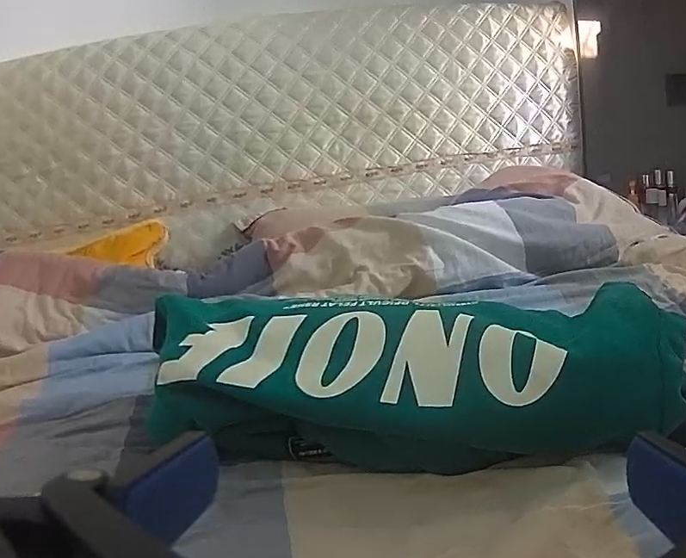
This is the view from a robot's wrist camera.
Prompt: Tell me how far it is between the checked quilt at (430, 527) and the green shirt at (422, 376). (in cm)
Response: 10.9 cm

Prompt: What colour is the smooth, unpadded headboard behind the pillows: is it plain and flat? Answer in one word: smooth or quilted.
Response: Quilted

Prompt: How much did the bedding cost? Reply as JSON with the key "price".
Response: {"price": "can't tell from the photo"}

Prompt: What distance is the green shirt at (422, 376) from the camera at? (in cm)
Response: 43.9 cm

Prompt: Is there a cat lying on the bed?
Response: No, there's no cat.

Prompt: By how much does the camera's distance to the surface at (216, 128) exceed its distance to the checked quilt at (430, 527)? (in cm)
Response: 82.6 cm

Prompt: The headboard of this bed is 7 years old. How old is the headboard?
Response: The headboard is 7 years old.

